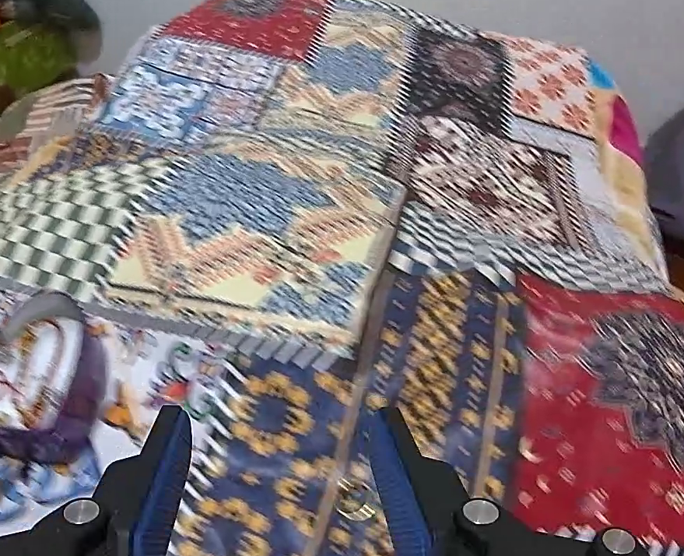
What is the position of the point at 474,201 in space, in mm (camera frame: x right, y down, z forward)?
(139, -80, 486)

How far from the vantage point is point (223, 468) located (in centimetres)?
22.4

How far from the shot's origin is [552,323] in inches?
9.95

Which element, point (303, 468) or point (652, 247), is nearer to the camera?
point (303, 468)

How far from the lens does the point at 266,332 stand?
0.823 ft

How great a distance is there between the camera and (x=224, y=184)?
1.108 ft

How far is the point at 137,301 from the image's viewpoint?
28.0cm

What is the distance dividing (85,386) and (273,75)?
526mm

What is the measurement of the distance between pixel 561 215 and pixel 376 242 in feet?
0.916

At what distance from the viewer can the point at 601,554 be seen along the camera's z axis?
0.064 m

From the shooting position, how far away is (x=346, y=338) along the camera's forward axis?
24.9cm

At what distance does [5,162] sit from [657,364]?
3.622 ft

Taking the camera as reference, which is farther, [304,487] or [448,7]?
[448,7]

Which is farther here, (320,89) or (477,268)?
(320,89)

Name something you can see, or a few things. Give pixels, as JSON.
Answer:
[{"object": "small ring", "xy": [355, 507]}]

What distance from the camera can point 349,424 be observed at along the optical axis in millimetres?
233

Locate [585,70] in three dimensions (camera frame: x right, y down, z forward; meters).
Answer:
(0.373, -0.308, 0.605)

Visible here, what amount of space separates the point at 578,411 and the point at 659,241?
46.1 centimetres
